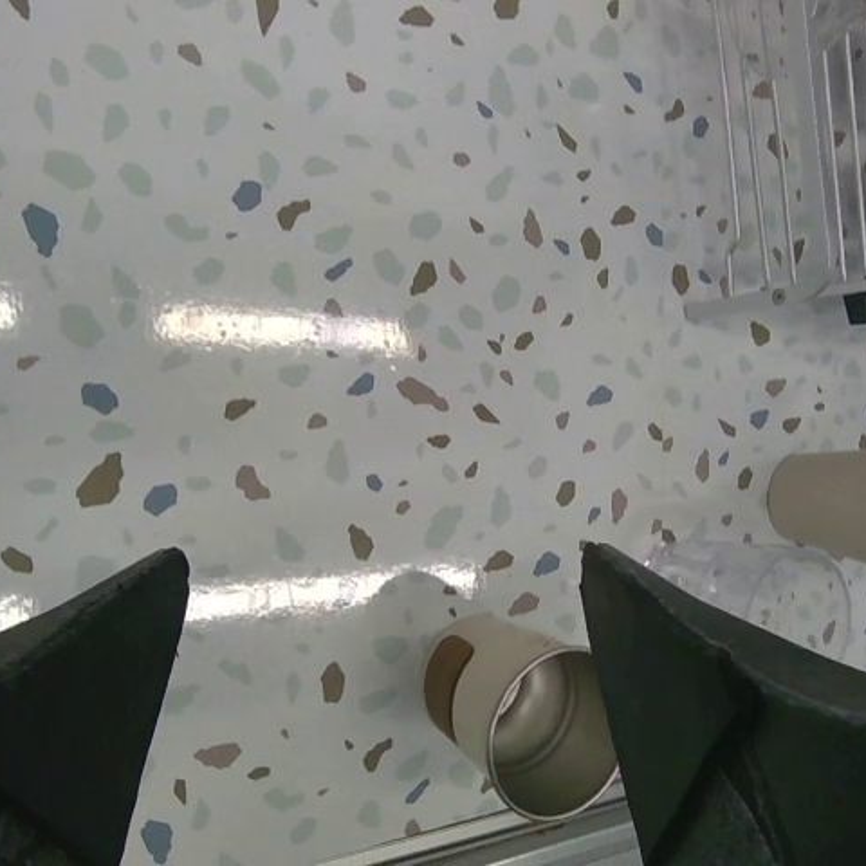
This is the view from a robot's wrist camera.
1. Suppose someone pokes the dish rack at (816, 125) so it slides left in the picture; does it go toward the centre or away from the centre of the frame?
toward the centre
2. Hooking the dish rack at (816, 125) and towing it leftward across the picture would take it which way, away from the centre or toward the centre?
toward the centre
